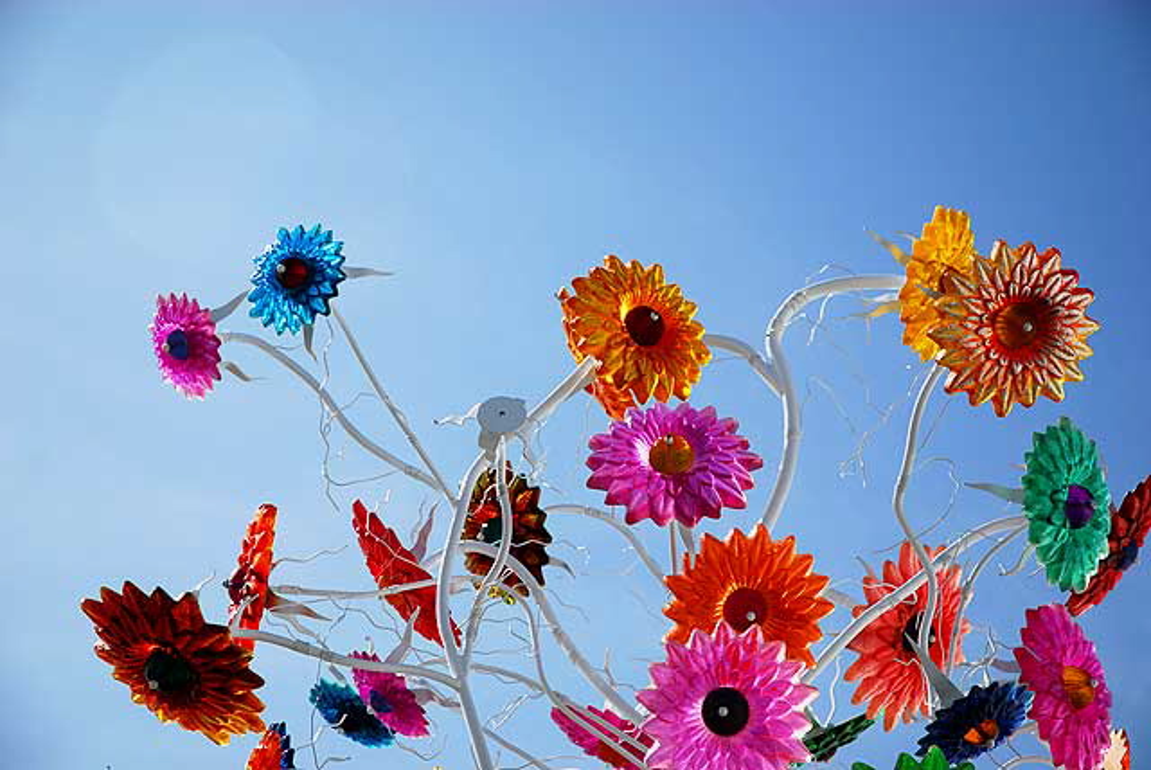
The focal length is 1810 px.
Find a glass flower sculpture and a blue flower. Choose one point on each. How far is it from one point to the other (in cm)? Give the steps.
Glass flower sculpture: pixel (896, 637), depth: about 471.9 cm
Blue flower: pixel (977, 722), depth: about 441.2 cm
Difference across the image: about 21.6 cm
Depth difference = 471.9 - 441.2 = 30.7 cm
Straight-line distance = sqrt(difference across the image^2 + depth difference^2) = sqrt(21.6^2 + 30.7^2) = 37.5 cm
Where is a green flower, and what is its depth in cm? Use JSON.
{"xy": [1067, 504], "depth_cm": 458.6}
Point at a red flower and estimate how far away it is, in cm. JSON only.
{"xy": [398, 573], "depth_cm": 492.2}
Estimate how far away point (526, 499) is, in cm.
484.6
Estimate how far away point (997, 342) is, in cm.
444.0
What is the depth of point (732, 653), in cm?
405.1
